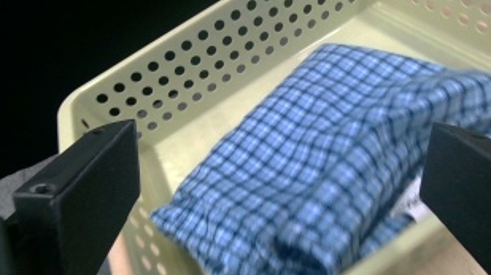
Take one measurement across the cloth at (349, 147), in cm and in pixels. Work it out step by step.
Real size ≈ 18.4 cm
Endpoints: (205, 271), (443, 68)
Size in the image = √((443 − 205)² + (271 − 68)²) = 313 px
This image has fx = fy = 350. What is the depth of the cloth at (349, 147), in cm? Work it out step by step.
Depth = focal length × real size / size in the image = 350 × 18.4 / 313 = 20.6 cm
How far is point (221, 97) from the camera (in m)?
0.31
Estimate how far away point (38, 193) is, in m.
0.06
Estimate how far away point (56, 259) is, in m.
0.06
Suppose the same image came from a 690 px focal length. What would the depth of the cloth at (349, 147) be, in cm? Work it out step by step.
Depth = focal length × real size / size in the image = 690 × 18.4 / 313 = 40.6 cm
